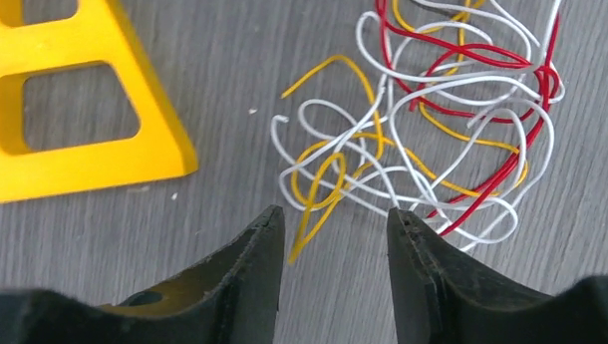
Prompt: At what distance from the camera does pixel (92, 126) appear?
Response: 21.1 cm

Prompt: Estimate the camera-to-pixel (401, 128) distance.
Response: 19.1 cm

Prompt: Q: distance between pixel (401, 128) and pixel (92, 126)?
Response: 14.3 cm

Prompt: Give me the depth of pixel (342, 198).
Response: 20.1 cm

